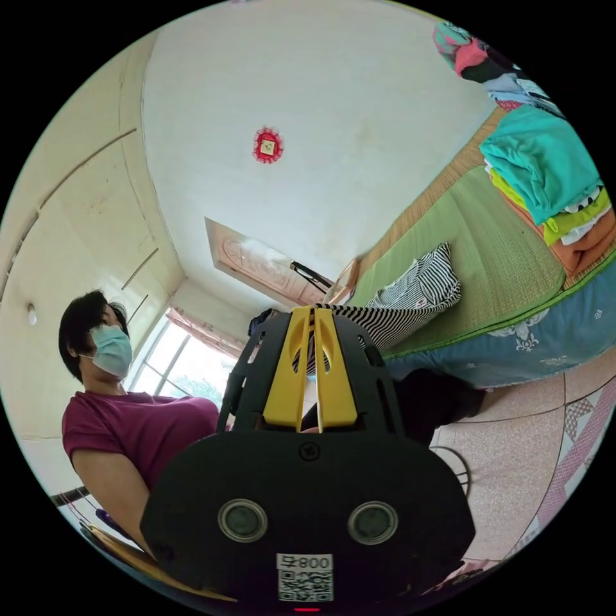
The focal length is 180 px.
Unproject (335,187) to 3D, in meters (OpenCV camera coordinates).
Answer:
(0.215, -1.059, 1.296)

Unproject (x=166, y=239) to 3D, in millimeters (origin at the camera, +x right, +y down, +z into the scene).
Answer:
(-2863, -1480, 2725)

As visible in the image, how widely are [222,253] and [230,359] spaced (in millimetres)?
2397

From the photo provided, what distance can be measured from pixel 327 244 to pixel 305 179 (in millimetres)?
716

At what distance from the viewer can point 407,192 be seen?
1082mm

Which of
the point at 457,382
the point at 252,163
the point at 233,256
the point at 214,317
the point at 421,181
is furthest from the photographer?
the point at 214,317

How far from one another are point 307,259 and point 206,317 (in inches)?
120.80

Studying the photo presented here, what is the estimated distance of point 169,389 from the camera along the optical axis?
10.951 ft

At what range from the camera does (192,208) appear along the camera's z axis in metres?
2.023

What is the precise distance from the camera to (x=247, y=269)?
3.031 metres

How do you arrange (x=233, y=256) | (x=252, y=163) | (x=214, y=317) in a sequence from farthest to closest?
(x=214, y=317)
(x=233, y=256)
(x=252, y=163)

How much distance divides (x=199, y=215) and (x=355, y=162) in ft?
7.356

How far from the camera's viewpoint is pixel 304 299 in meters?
3.112

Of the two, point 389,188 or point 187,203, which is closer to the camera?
point 389,188

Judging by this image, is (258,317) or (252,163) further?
(258,317)

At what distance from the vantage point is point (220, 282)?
3525 millimetres

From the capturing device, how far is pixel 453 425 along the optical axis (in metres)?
0.740

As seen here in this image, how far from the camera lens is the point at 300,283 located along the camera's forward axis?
9.134 ft

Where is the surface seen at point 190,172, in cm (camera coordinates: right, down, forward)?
(-146.9, -173.0, 151.0)

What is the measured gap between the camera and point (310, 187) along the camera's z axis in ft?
4.509

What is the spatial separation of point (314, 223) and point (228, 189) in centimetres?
110.4

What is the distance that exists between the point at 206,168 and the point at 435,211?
2.260 meters

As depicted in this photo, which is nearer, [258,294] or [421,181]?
[421,181]
